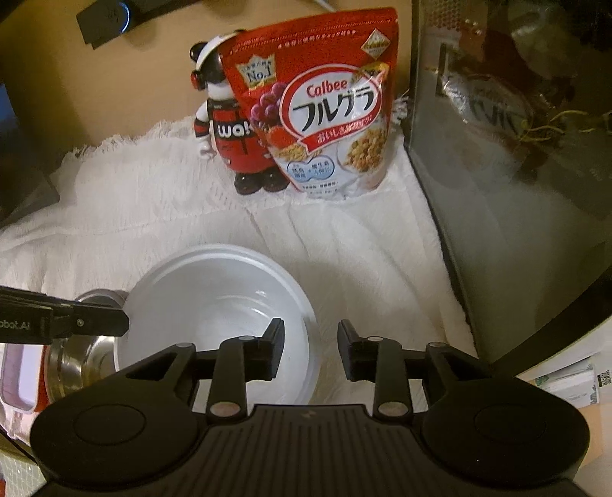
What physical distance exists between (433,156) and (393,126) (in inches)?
4.17

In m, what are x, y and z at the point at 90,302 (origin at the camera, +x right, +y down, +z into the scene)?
(-0.276, 0.058, 0.281)

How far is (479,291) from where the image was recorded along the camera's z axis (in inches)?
8.84

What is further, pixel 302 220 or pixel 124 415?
pixel 302 220

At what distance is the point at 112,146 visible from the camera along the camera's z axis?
1.423 ft

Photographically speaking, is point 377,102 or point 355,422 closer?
point 355,422

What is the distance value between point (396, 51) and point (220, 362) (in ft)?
1.288

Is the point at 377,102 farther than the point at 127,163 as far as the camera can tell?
No

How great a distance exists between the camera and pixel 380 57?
0.292 m

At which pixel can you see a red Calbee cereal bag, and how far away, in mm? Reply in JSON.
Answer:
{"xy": [318, 103], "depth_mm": 310}

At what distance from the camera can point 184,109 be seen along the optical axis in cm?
41.9

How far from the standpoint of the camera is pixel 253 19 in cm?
30.5

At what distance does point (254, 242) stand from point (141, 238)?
20.2cm

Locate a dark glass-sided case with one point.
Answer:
(516, 172)

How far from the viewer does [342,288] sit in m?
0.318

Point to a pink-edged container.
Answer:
(15, 374)

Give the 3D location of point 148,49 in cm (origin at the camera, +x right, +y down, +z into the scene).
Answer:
(-25.9, -33.5, 31.9)

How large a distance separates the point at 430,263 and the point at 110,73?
1.942ft

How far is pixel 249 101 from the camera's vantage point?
0.938ft

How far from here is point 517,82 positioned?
14.4cm
